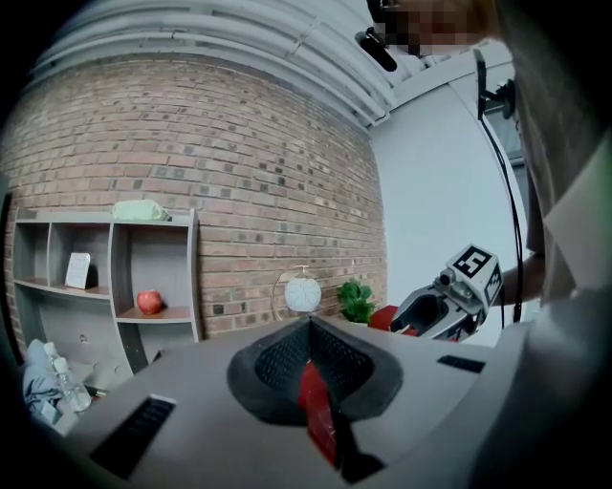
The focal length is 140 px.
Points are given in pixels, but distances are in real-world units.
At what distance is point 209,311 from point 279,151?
32.87 inches

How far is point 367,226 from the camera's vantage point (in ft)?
3.595

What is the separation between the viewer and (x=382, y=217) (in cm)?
127.0

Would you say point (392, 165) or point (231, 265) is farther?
point (392, 165)

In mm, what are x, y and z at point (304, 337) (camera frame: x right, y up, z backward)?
(-1, -69, -98)

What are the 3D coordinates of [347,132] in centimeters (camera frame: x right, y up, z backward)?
(38.9, 105.5, -110.5)

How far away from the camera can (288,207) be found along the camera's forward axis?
2.305 feet

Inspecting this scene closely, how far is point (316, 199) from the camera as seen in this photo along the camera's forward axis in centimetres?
80.9

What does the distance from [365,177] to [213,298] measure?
4.568ft

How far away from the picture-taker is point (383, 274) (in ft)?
3.939

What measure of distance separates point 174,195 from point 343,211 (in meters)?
0.919

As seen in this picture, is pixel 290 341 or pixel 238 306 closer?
pixel 290 341

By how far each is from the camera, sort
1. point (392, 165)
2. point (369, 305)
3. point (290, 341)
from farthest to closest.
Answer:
point (392, 165)
point (369, 305)
point (290, 341)

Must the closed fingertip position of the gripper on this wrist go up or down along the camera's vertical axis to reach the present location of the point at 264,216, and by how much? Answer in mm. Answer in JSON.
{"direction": "up", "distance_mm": 186}

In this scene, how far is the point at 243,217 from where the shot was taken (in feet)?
1.886

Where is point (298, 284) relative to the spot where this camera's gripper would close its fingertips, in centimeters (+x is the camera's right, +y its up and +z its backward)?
(-3.1, -7.8, -37.1)

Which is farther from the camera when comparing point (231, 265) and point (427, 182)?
point (427, 182)

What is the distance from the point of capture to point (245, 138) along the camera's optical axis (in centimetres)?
58.9

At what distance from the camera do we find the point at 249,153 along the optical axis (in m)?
0.599

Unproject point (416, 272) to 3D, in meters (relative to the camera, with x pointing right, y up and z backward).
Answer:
(0.930, -0.227, -1.027)

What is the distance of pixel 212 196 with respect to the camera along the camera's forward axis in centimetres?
50.7

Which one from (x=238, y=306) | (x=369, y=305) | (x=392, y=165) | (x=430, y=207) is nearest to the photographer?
(x=238, y=306)

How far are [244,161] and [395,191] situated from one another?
1.304 metres

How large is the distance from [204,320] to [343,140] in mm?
1504

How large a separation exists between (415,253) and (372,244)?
1.291 ft

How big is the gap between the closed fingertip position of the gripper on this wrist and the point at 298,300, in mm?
373

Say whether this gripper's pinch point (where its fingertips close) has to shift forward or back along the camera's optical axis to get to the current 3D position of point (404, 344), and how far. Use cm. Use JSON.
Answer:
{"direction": "back", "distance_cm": 6.0}
